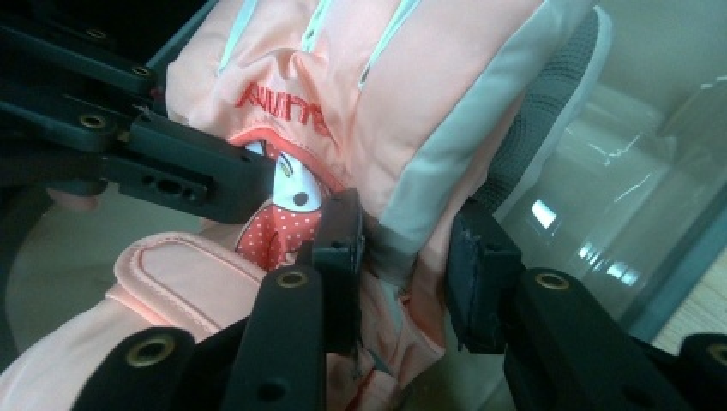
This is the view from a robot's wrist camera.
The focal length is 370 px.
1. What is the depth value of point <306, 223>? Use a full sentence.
In camera coordinates, point <306, 223> has a depth of 0.091 m.
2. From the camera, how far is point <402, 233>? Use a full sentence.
The z-distance from the camera to point <402, 233> is 0.086 m.
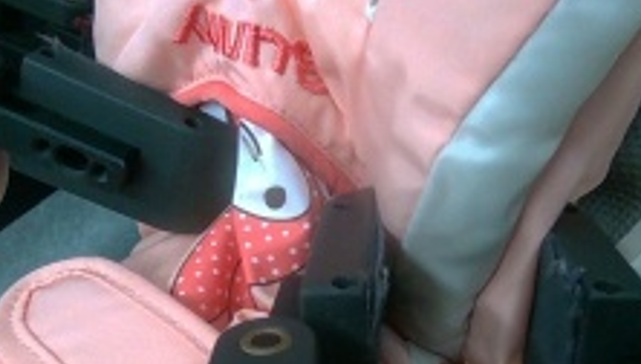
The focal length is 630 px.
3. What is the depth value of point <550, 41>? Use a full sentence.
In camera coordinates, point <550, 41> has a depth of 0.067 m.
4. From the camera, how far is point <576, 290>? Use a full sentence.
The z-distance from the camera to point <576, 290> is 0.071 m.
